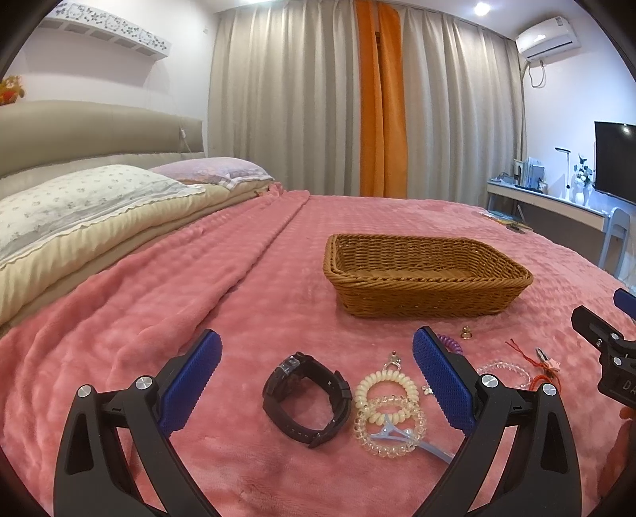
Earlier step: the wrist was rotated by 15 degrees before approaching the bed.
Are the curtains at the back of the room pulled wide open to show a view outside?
No, the curtains are drawn across and no outside view can be seen.
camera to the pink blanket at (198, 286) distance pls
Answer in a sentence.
The camera is 32.4 cm from the pink blanket at (198, 286).
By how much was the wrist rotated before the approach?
The wrist was rotated by 15 degrees.
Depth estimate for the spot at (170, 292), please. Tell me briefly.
Somewhere near 30.6 cm.
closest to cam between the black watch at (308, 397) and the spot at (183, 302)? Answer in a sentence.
The black watch at (308, 397) is nearer the lens.
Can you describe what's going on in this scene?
A gripper with blue pads is poised over a bed covered in a fluffy pink blanket, where a wicker basket sits near a black watch and several beaded bracelets. Pillows lie along the headboard on the left. Behind the bed are long beige and orange curtains, with a desk, a dark screen and an air conditioner on the right.
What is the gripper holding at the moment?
The gripper isn't holding anything; its jaws are open and empty.
